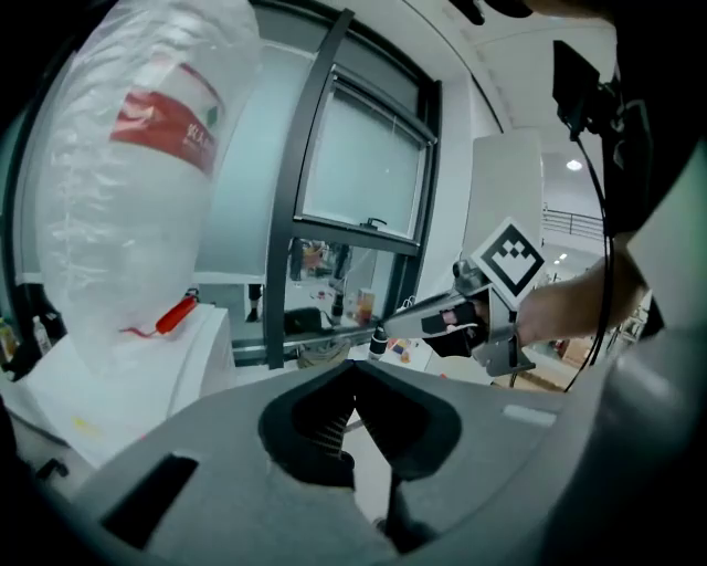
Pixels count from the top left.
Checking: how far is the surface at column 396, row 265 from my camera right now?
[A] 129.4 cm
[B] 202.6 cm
A
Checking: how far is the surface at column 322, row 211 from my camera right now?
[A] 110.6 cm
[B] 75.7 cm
B
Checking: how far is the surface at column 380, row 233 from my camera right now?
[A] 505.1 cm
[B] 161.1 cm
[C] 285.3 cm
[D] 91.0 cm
D
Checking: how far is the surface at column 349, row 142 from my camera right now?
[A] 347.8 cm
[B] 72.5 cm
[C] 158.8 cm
B
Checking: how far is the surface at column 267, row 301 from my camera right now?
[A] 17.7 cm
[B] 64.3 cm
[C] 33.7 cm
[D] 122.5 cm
B
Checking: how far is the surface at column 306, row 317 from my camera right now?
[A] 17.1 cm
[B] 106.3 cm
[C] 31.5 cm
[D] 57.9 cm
B
